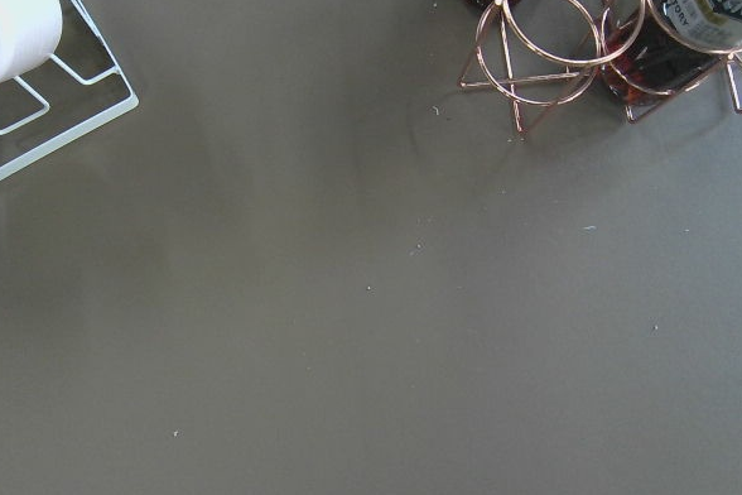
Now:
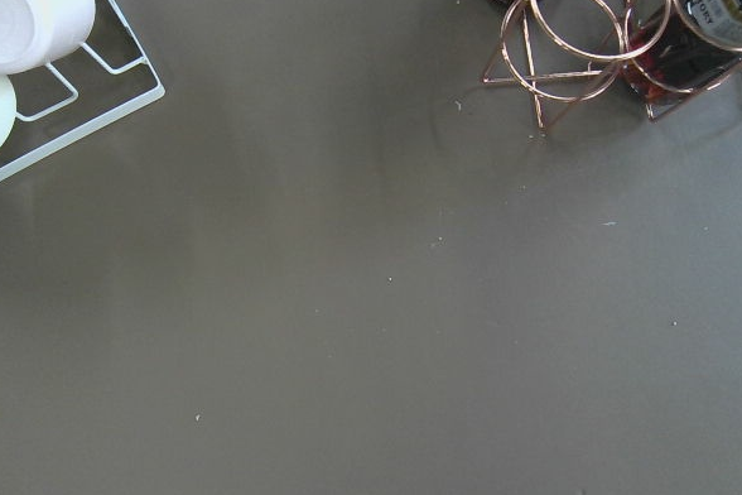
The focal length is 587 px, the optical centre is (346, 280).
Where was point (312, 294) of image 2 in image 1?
[291, 305]
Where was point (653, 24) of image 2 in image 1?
[630, 25]
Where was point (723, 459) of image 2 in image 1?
[708, 462]
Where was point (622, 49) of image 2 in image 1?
[599, 52]
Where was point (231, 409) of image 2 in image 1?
[211, 423]
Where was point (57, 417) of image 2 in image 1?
[34, 434]
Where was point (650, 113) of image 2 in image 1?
[629, 114]
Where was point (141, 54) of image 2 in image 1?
[114, 64]
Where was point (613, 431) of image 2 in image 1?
[597, 436]
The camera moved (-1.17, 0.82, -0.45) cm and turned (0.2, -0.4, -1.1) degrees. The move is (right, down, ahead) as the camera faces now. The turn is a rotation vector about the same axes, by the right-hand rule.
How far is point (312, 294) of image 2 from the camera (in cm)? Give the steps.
In image 1: (291, 305)
Lens distortion: small
Corrected for the turn = (291, 305) rotated by (-0.2, 0.4, 1.1) degrees = (295, 306)
Disparity in x = 295 - 312 = -17 px
Pixels from centre = 295 - 346 = -51 px
Depth = (focal length × move right - pixels from centre × move ahead) / disparity = (587 × (-1.17) - (-51) × (-0.45)) / (-17) = (-686.79 - 22.95) / (-17) = -709.74 / (-17) = 41.7 cm
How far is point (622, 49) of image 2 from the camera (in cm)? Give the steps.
In image 1: (599, 52)
Lens distortion: small
Corrected for the turn = (599, 52) rotated by (-0.2, 0.4, 1.1) degrees = (608, 59)
Disparity in x = 608 - 622 = -14 px
Pixels from centre = 608 - 346 = 262 px
Depth = (focal length × move right - pixels from centre × move ahead) / disparity = (587 × (-1.17) - 262 × (-0.45)) / (-14) = (-686.79 - (-117.9)) / (-14) = -568.89 / (-14) = 40.6 cm
